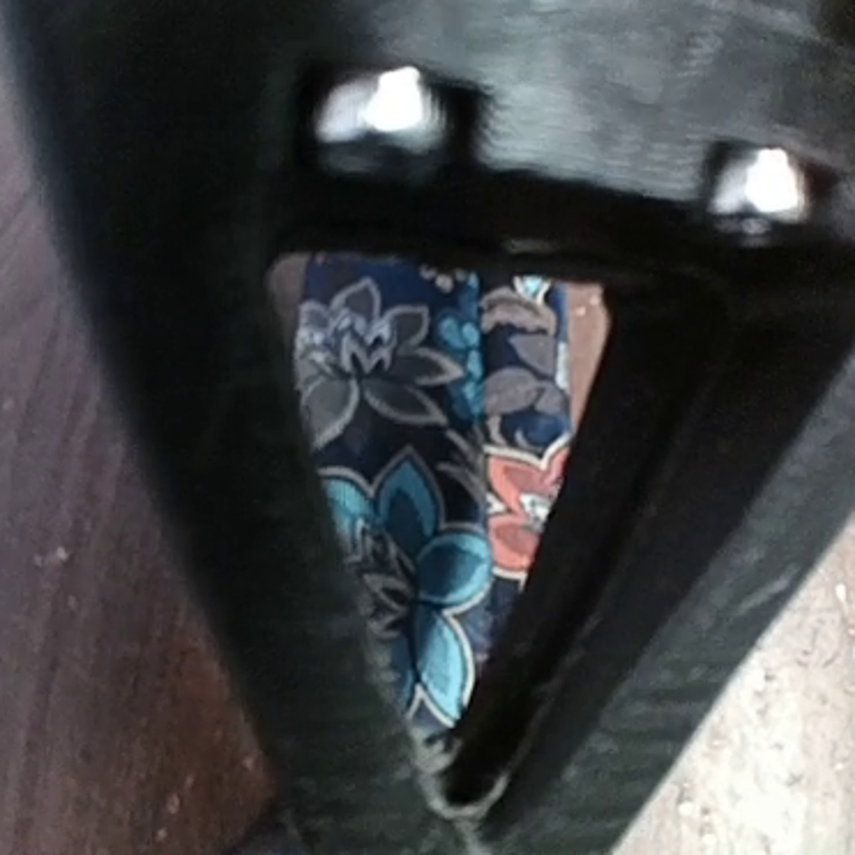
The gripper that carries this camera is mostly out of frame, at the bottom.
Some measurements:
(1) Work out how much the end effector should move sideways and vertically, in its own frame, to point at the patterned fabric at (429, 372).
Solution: Right by 0.1 centimetres, up by 4.4 centimetres.
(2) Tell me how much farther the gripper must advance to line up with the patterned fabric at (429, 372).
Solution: Approximately 5.0 centimetres.
